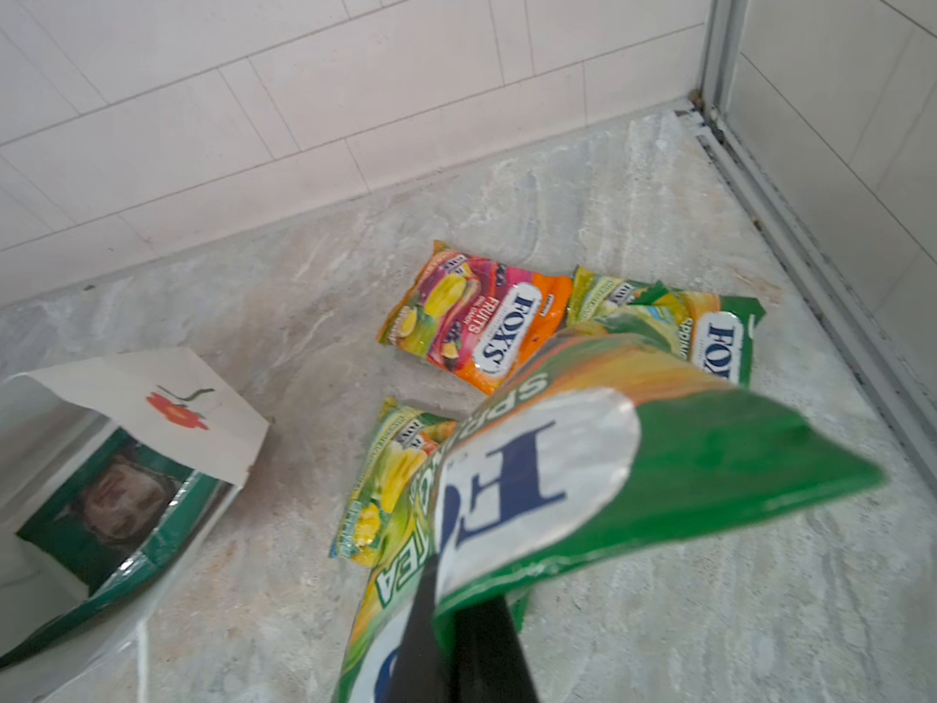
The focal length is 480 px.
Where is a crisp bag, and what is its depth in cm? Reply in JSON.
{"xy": [475, 316], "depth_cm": 47.2}
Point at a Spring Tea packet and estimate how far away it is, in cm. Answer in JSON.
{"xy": [407, 433], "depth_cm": 42.3}
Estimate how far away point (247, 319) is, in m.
0.59
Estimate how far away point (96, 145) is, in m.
0.59
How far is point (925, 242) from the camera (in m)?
0.35
